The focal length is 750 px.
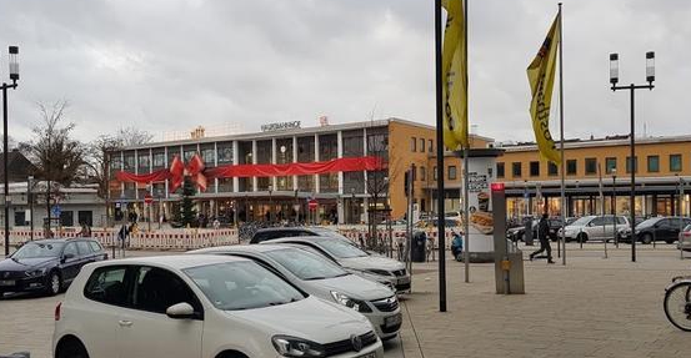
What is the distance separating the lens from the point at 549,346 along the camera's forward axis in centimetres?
1012

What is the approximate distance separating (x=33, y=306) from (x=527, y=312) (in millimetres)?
10857

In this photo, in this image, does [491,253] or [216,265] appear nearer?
[216,265]

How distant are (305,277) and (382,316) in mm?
1340

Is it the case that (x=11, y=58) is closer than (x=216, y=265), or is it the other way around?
(x=216, y=265)

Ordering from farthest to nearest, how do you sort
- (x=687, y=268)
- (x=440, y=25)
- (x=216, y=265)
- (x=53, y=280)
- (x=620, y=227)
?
(x=620, y=227)
(x=687, y=268)
(x=53, y=280)
(x=440, y=25)
(x=216, y=265)

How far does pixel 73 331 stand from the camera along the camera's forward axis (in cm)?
793

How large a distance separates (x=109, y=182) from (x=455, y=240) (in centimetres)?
4868

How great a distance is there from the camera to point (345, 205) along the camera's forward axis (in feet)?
258

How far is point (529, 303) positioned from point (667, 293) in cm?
358

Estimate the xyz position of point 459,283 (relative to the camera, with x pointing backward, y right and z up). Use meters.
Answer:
(-19.21, 2.88, -2.67)

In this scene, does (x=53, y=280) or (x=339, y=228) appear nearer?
(x=53, y=280)

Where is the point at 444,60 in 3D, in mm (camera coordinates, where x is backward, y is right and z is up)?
(-14803, 1916, 2309)

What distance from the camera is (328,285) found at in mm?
10635

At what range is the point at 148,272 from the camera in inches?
304

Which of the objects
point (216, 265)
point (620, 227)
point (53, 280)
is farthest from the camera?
point (620, 227)

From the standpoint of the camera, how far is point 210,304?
711 centimetres

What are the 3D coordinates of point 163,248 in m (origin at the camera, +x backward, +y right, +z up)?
(-38.98, -9.54, -3.66)

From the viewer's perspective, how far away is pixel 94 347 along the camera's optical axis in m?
7.75

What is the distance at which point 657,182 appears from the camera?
63711 mm

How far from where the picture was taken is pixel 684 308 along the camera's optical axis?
36.9 ft

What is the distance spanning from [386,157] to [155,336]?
180ft

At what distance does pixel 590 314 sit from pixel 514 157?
6400 cm
